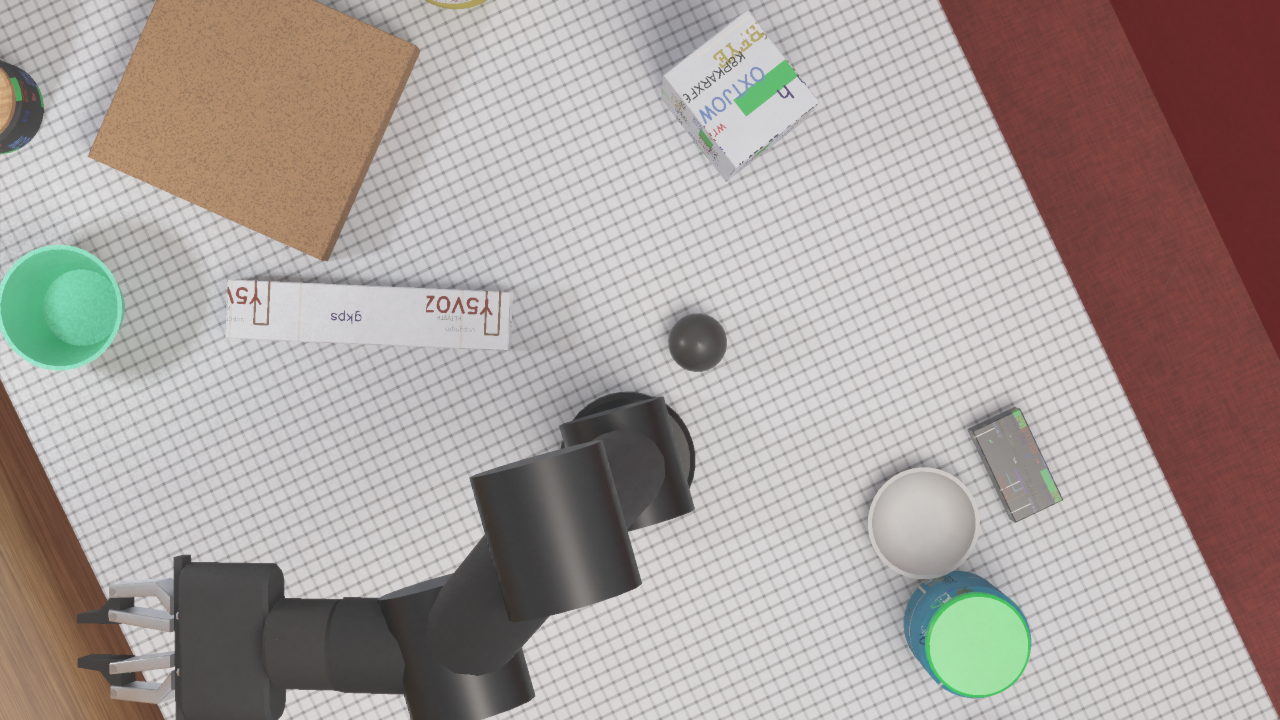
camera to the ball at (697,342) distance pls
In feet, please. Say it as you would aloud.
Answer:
Six feet.
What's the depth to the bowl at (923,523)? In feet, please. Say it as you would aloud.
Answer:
Seven feet.
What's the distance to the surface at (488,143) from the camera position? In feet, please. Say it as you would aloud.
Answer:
Seven feet.
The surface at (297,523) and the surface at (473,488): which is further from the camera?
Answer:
The surface at (297,523).
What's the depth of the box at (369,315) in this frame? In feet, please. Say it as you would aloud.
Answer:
Seven feet.
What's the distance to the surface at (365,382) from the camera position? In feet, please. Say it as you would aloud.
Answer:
Seven feet.
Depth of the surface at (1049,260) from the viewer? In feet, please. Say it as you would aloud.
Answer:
Seven feet.
